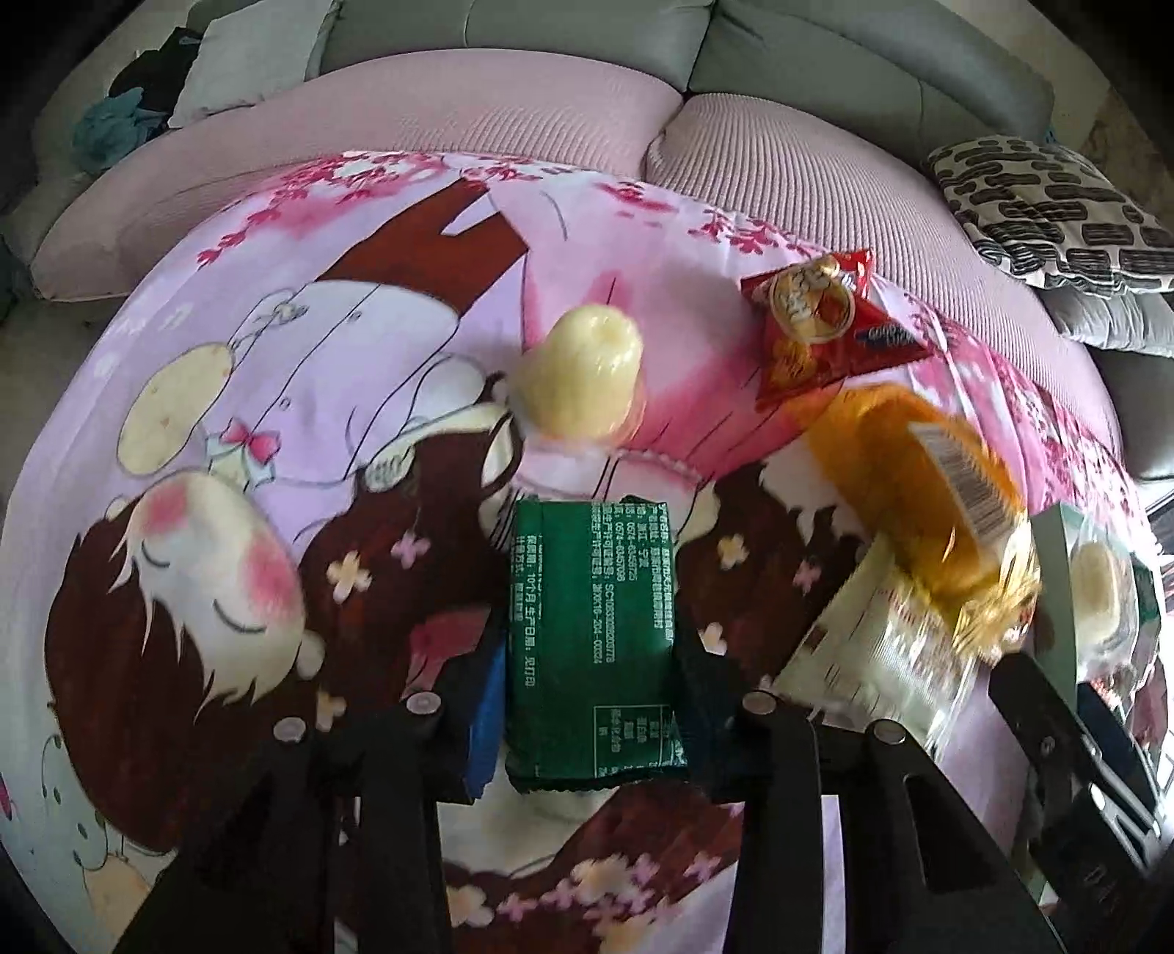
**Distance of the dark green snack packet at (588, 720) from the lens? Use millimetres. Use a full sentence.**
Seen from the camera, the dark green snack packet at (588, 720) lies at a depth of 93mm.

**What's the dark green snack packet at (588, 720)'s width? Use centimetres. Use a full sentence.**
The real width of the dark green snack packet at (588, 720) is roughly 3.8cm.

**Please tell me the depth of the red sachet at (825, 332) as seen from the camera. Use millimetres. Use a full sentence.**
From the lens, the red sachet at (825, 332) is about 143mm away.

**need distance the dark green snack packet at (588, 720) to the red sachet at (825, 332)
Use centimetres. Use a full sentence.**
The red sachet at (825, 332) lies at a distance from the dark green snack packet at (588, 720) of about 15.3cm.

